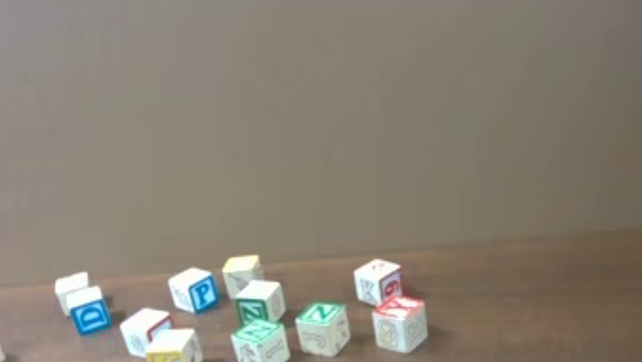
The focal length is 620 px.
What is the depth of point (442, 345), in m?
0.467
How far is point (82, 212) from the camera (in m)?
0.660
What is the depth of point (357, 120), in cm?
59.1
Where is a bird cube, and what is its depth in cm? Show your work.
Pixel: (322, 324)
Edge pixels: (298, 329), (349, 329)
Apparent size = 349 − 298 = 51 px
Actual size ≈ 4.0 cm
Distance = focal length × actual size ÷ apparent size = 620 × 4.0 ÷ 51 = 48.6 cm
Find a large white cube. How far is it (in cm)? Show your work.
Pixel: (260, 341)
Edge pixels: (235, 347), (288, 347)
Apparent size = 288 − 235 = 53 px
Actual size ≈ 4.0 cm
Distance = focal length × actual size ÷ apparent size = 620 × 4.0 ÷ 53 = 46.8 cm
